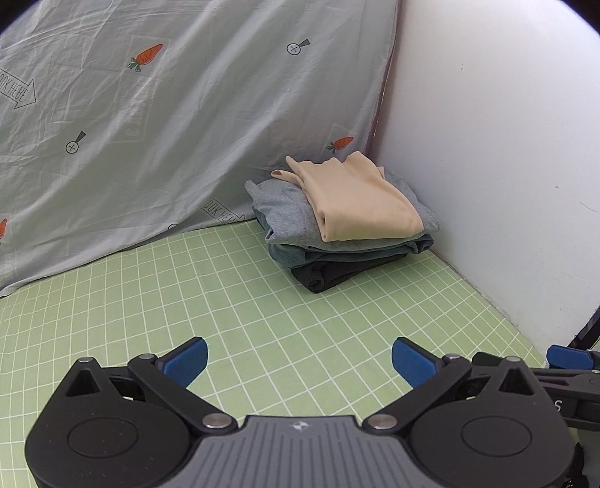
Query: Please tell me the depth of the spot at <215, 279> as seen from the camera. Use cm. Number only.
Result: 49.5
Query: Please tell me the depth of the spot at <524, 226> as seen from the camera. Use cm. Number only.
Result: 40.5
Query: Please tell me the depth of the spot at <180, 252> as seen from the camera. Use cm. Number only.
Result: 54.8
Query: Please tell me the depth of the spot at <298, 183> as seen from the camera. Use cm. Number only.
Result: 50.3
